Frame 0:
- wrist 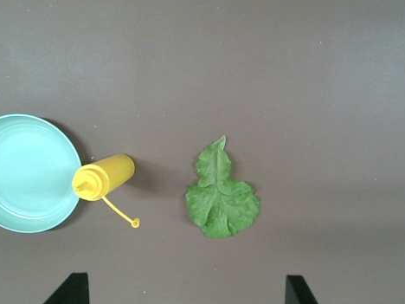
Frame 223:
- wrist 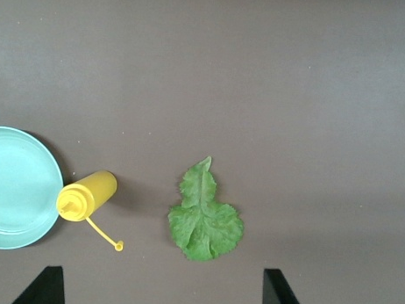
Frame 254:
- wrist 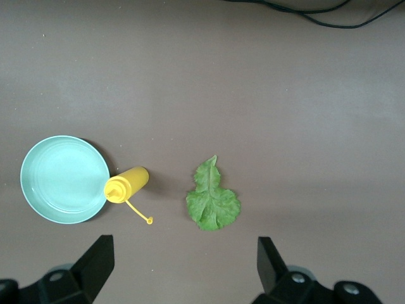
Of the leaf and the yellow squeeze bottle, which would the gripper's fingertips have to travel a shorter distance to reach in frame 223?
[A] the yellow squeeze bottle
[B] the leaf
A

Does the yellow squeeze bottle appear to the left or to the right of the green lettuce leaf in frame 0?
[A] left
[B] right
A

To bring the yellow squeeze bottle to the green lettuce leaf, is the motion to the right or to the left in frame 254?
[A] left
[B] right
B

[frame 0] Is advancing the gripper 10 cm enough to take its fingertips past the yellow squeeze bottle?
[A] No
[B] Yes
A

